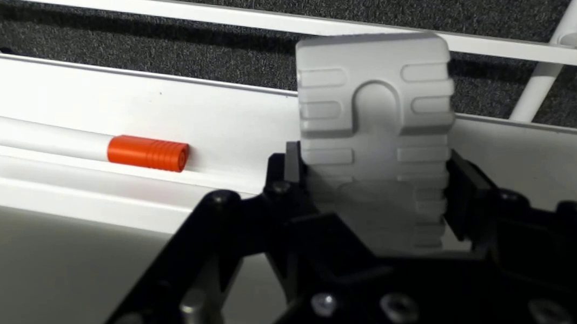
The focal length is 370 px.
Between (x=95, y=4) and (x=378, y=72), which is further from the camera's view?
(x=95, y=4)

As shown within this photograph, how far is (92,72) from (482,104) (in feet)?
2.896

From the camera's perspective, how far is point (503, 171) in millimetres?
204

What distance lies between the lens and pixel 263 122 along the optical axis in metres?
0.206

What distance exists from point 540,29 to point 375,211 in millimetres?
832

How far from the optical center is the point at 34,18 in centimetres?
87.6

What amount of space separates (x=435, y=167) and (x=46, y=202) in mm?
224

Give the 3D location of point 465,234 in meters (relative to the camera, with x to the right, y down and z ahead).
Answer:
(0.068, 0.028, 0.146)

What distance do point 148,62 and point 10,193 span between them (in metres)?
0.756

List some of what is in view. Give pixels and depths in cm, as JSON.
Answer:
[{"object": "worktop", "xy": [238, 119], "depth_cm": 20.7}]

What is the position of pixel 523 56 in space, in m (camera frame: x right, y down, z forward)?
(0.378, -0.171, 0.606)

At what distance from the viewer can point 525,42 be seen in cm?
60.4

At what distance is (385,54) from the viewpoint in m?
0.142

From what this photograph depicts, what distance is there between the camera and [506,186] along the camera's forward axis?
0.208 metres

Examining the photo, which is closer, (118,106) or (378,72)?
(378,72)

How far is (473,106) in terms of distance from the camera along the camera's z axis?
881 millimetres

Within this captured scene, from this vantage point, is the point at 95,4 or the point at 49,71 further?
the point at 95,4

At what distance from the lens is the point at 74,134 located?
0.704ft
